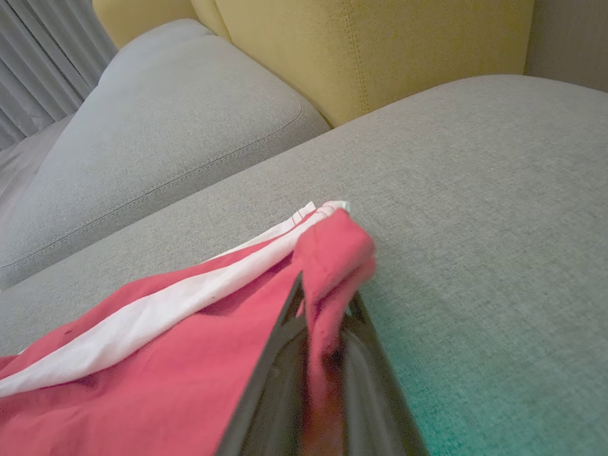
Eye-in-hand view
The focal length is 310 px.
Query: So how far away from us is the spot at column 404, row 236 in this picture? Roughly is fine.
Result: 0.18 meters.
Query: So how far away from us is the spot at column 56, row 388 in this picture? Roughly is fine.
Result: 0.15 meters.
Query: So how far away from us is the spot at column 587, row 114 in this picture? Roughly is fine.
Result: 0.22 meters.
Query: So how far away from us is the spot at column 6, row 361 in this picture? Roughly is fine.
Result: 0.17 meters.
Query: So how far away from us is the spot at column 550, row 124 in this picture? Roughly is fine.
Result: 0.22 meters.
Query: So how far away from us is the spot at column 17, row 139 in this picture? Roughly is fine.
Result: 3.04 meters.
